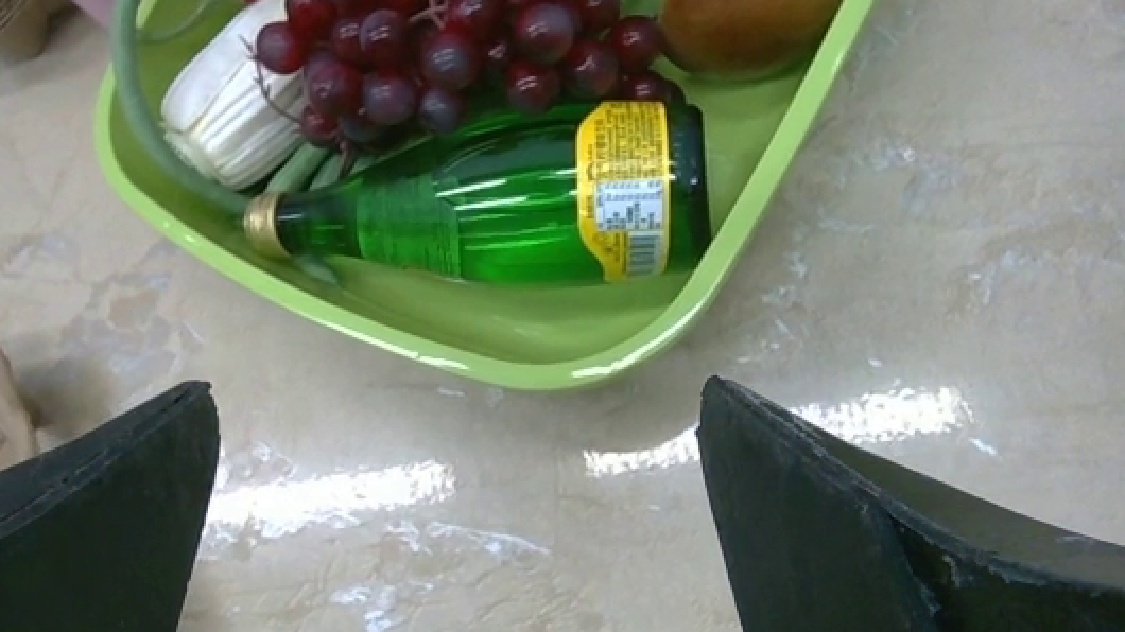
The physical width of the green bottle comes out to 5.7 centimetres.
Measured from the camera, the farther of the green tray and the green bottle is the green tray.
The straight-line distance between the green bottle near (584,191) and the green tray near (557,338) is 7.3 centimetres.
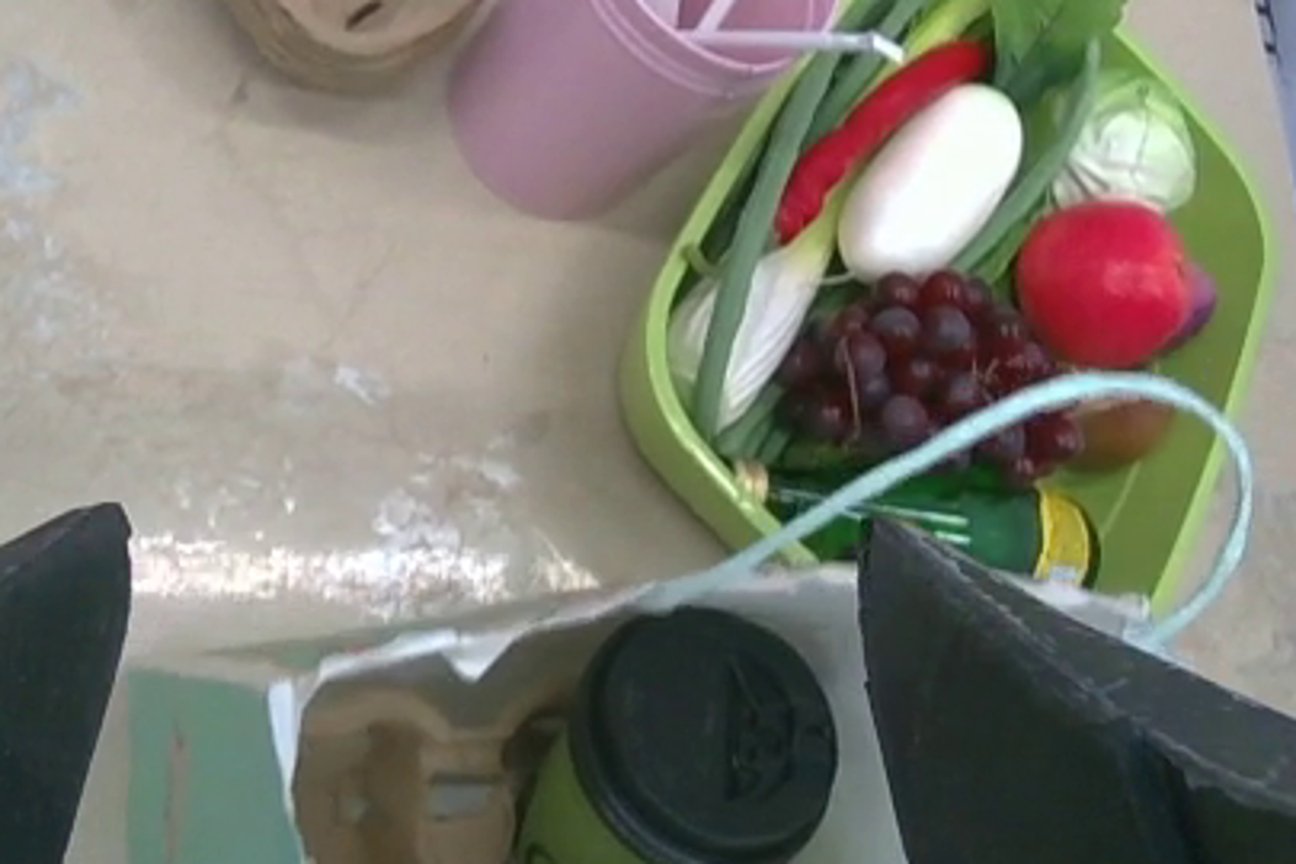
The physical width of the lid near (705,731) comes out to 8.2 centimetres.
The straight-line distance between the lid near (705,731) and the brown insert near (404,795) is 11.7 centimetres.
